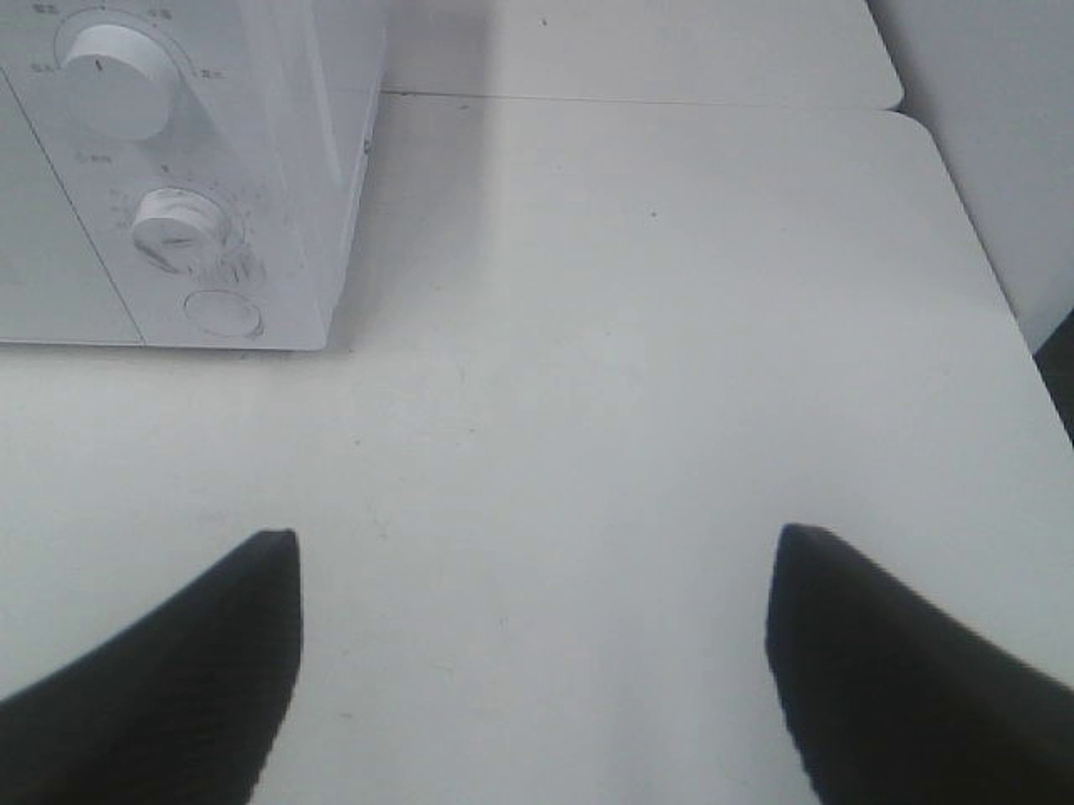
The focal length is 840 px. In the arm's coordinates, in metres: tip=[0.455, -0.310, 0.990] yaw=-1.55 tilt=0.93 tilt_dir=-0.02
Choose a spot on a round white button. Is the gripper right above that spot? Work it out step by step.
Round white button: at (225, 314)
Going straight down, the gripper lands at: (484, 792)
Offset right in the picture ≈ -0.135 m
Offset up in the picture ≈ 0.209 m
Picture right, in the arm's axes = (cos(yaw), sin(yaw)) = (cos(-1.55), sin(-1.55)) = (0.021, -1.000)
Picture up, in the arm's axes = (-sin(yaw), cos(yaw)) = (1.000, 0.021)
Move = offset right × picture right + offset up × picture up = -0.135 × (0.021, -1.000) + 0.209 × (1.000, 0.021) = (0.206, 0.139) m
Target = tip + move = (0.455, -0.310) + (0.206, 0.139) = (0.661, -0.171) m
Length of the move = √(0.206² + 0.139²) = 0.249 m
Lined up (within 0.02 m)? 0.249 ≥ 0.02, so no
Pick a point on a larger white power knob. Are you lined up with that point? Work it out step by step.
Larger white power knob: at (121, 79)
Going straight down, the gripper lands at: (484, 792)
Offset right in the picture ≈ -0.136 m
Offset up in the picture ≈ 0.202 m
Picture right, in the arm's axes = (cos(yaw), sin(yaw)) = (cos(-1.55), sin(-1.55)) = (0.021, -1.000)
Picture up, in the arm's axes = (-sin(yaw), cos(yaw)) = (1.000, 0.021)
Move = offset right × picture right + offset up × picture up = -0.136 × (0.021, -1.000) + 0.202 × (1.000, 0.021) = (0.199, 0.140) m
Target = tip + move = (0.455, -0.310) + (0.199, 0.140) = (0.654, -0.170) m
Length of the move = √(0.199² + 0.140²) = 0.243 m
Lined up (within 0.02 m)? 0.243 ≥ 0.02, so no
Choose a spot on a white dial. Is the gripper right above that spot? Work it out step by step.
White dial: at (180, 230)
Going straight down, the gripper lands at: (484, 792)
Offset right in the picture ≈ -0.134 m
Offset up in the picture ≈ 0.197 m
Picture right, in the arm's axes = (cos(yaw), sin(yaw)) = (cos(-1.55), sin(-1.55)) = (0.021, -1.000)
Picture up, in the arm's axes = (-sin(yaw), cos(yaw)) = (1.000, 0.021)
Move = offset right × picture right + offset up × picture up = -0.134 × (0.021, -1.000) + 0.197 × (1.000, 0.021) = (0.194, 0.138) m
Target = tip + move = (0.455, -0.310) + (0.194, 0.138) = (0.649, -0.172) m
Length of the move = √(0.194² + 0.138²) = 0.238 m
Lined up (within 0.02 m)? 0.238 ≥ 0.02, so no
